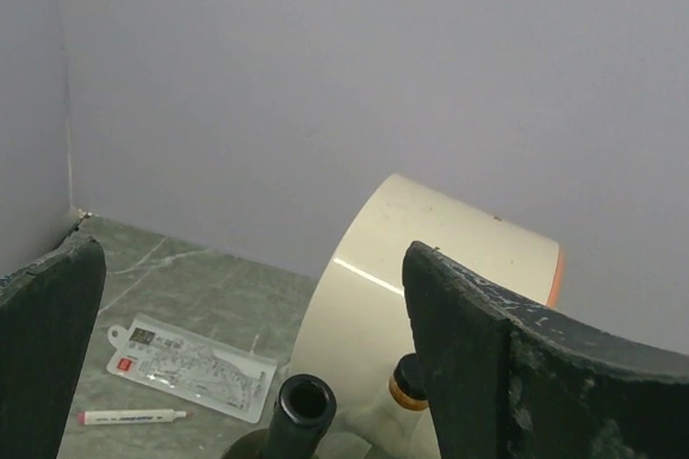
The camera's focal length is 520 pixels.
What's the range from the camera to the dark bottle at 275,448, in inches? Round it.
It's about 11 in away.

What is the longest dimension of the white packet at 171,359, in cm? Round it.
19 cm or so.

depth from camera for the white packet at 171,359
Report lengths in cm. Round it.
Somewhere near 58 cm.

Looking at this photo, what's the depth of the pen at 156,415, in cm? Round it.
Depth: 53 cm.

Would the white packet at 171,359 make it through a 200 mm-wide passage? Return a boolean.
true

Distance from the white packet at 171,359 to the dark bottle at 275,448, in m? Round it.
About 0.34 m, straight-line.

